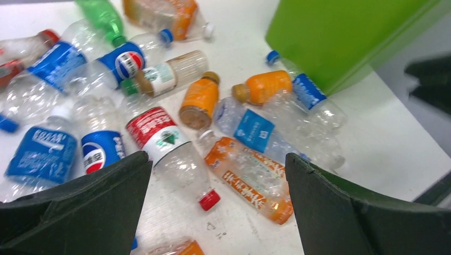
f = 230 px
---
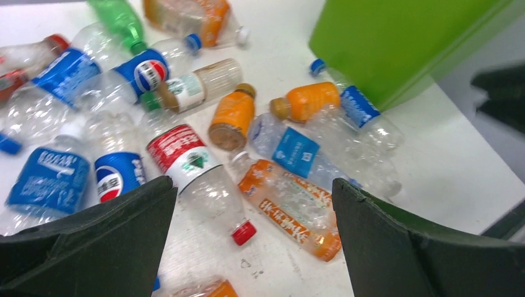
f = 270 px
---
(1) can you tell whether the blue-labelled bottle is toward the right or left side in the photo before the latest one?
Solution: left
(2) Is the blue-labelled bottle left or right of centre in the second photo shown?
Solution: left
